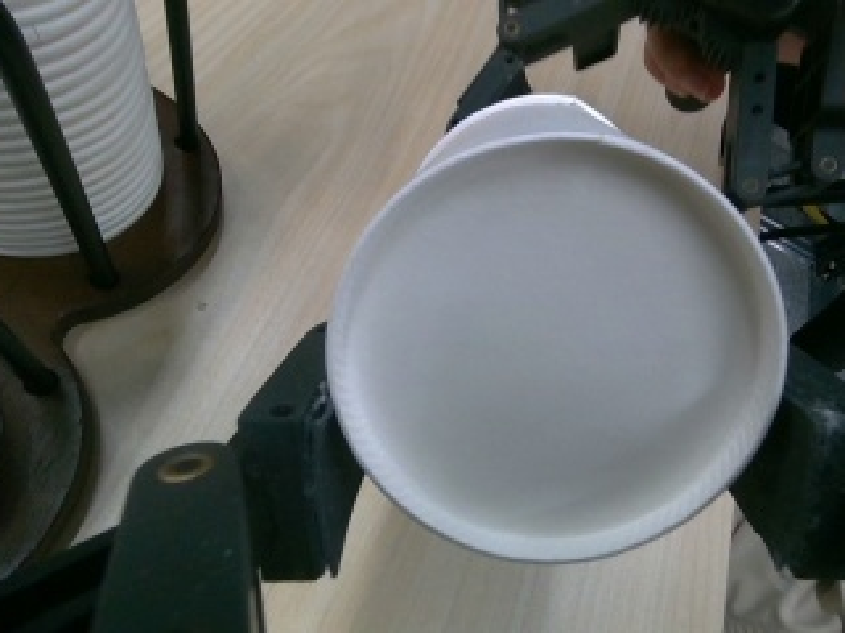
The estimated depth of the cup from the camera is 73 millimeters.
The real width of the cup is roughly 56 millimeters.
